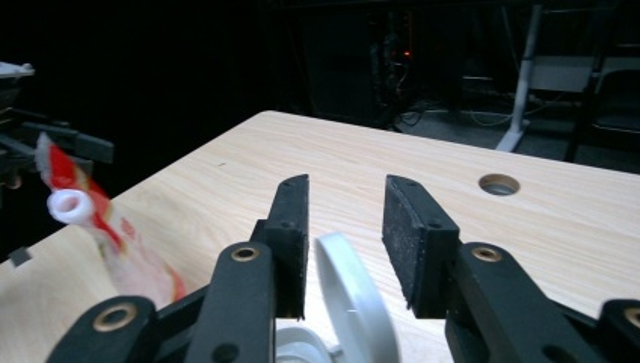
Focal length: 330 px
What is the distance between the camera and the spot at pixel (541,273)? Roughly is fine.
Approx. 32 centimeters

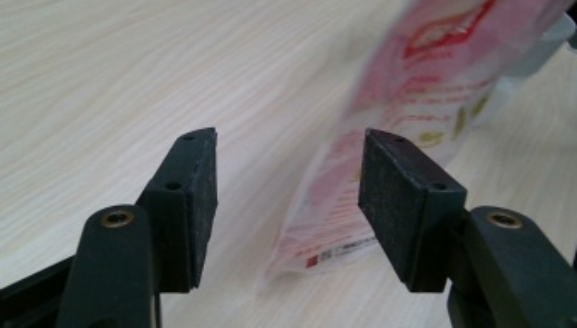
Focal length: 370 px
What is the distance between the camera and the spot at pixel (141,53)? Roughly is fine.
Approx. 32 centimeters

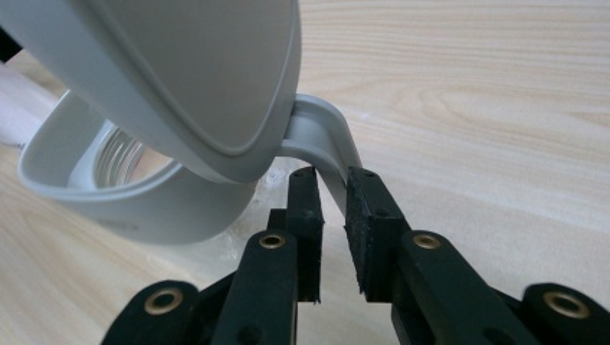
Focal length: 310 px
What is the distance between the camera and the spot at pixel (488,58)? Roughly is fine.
Approx. 21 centimeters

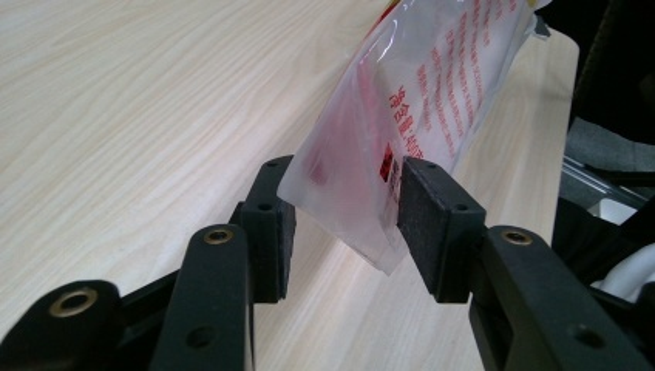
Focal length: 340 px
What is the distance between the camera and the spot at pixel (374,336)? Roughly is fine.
Approx. 20 centimeters

